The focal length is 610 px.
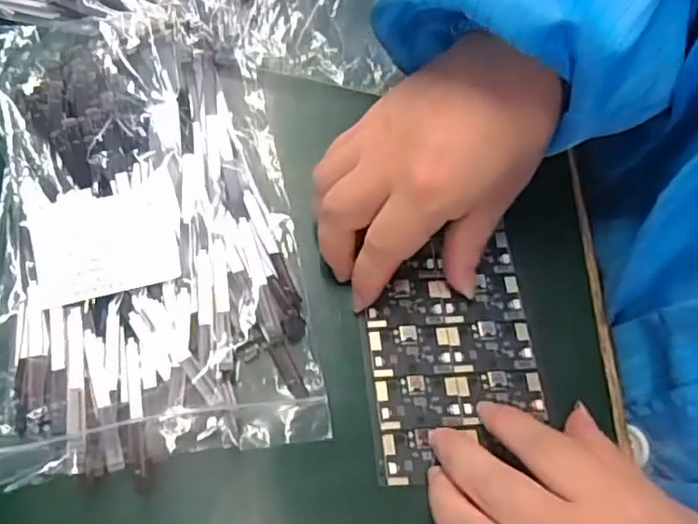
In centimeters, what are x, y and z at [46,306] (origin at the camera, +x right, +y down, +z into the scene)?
(-14.6, 2.2, 27.6)

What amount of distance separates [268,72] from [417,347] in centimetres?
16.3

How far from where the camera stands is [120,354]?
0.890 feet

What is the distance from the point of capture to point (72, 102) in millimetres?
302

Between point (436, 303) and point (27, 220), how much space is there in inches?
8.09

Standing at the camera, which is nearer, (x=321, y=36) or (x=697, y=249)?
(x=697, y=249)

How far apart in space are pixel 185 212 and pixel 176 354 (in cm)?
7.3

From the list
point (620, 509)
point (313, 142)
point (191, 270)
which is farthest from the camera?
point (313, 142)

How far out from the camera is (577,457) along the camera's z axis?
0.821ft

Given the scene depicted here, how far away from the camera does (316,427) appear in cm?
26.9

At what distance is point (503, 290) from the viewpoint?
0.31 m

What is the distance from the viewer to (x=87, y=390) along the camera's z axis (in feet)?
0.87

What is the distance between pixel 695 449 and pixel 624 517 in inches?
2.18

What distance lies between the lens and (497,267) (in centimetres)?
31.3

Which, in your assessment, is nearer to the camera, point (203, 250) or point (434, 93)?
point (434, 93)

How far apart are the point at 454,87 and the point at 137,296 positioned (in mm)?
170

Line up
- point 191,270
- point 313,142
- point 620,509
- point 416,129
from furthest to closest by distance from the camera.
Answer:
1. point 313,142
2. point 191,270
3. point 416,129
4. point 620,509

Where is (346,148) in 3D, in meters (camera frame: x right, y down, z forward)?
(-0.003, -0.052, 0.278)

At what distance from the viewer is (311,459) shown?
0.28m

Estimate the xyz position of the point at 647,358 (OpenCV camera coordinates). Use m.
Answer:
(0.123, 0.040, 0.290)

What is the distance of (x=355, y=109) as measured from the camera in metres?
0.33

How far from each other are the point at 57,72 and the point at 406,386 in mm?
244

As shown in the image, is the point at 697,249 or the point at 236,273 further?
the point at 236,273
